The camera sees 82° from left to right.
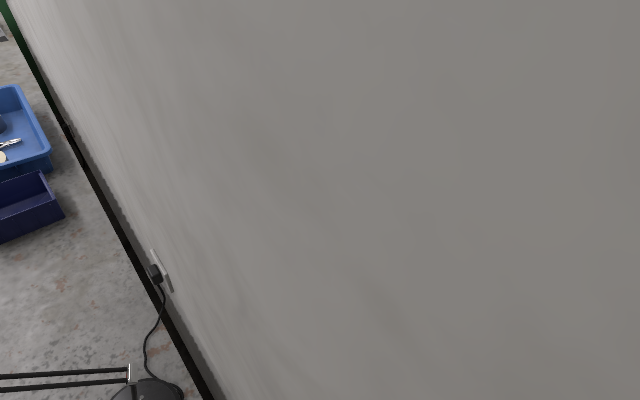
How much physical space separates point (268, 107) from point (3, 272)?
3.982 feet

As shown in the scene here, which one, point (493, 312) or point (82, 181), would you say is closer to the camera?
point (493, 312)

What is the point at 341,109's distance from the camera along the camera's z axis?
0.11 meters

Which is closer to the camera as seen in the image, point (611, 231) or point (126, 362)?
point (611, 231)

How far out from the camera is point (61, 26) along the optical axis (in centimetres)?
56.1

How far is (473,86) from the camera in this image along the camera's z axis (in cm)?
7.4

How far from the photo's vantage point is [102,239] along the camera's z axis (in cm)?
110.1

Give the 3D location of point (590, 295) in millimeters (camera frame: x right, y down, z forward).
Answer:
(53, 19, 73)

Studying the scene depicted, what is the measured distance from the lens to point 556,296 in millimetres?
79

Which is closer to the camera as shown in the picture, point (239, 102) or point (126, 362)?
point (239, 102)

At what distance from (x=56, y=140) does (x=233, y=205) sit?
1462mm

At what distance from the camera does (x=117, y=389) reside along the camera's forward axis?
0.84 meters

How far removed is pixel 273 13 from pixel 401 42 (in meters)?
0.05

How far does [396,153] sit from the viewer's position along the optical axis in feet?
0.33

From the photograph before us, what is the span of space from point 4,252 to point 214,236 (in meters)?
1.08

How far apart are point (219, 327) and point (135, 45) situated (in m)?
0.38

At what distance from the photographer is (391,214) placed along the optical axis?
0.11 metres

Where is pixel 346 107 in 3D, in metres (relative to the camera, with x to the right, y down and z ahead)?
(0.008, -0.027, 0.108)

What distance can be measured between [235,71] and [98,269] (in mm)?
1084

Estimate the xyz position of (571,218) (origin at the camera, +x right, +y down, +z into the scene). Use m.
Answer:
(0.047, 0.003, 0.069)

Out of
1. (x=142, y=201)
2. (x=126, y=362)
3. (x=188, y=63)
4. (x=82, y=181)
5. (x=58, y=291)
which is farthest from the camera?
(x=82, y=181)

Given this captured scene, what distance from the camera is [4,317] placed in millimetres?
920

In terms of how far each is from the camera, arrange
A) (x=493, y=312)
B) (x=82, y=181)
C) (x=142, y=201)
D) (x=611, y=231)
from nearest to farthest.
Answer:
1. (x=611, y=231)
2. (x=493, y=312)
3. (x=142, y=201)
4. (x=82, y=181)
